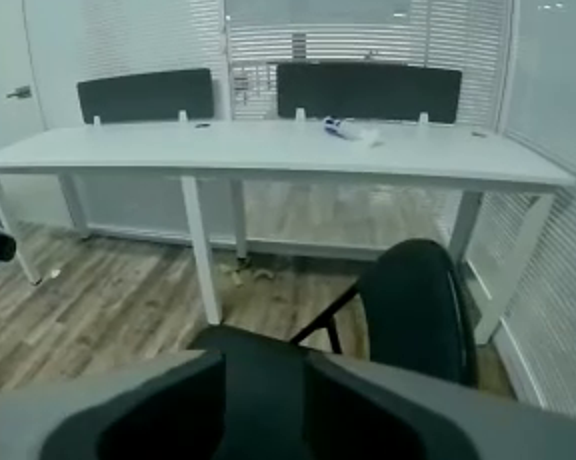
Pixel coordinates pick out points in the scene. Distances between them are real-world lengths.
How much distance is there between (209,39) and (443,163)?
43.03 inches

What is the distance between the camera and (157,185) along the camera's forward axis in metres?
1.588

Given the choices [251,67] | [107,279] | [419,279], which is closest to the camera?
[419,279]

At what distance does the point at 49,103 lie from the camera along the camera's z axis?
1.383 metres

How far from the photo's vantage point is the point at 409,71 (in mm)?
1113

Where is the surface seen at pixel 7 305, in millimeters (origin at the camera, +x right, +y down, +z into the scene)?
(-1500, 443, 1226)

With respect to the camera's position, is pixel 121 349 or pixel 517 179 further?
pixel 121 349

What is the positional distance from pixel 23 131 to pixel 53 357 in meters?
1.513

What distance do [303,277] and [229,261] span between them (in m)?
0.423

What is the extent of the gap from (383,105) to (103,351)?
1.583 metres

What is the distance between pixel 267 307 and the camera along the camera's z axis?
53.50 inches

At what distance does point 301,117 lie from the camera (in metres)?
1.267

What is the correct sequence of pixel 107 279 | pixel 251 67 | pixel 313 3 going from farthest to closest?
pixel 107 279 > pixel 251 67 > pixel 313 3

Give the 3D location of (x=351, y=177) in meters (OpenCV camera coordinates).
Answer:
(0.173, -0.143, 0.806)

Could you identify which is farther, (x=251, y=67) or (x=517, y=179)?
(x=251, y=67)

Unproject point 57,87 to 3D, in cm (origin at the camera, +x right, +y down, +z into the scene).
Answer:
(-132.7, -81.1, 133.1)

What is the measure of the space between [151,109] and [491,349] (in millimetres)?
1893

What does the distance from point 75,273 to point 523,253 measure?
83.13 inches

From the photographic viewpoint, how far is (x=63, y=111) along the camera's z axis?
1.403 meters

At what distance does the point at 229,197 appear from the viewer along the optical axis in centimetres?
156.8

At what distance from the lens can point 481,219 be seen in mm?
1407

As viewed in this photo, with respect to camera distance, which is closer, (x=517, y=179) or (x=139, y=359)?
(x=517, y=179)

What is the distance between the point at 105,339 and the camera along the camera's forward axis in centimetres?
114.9
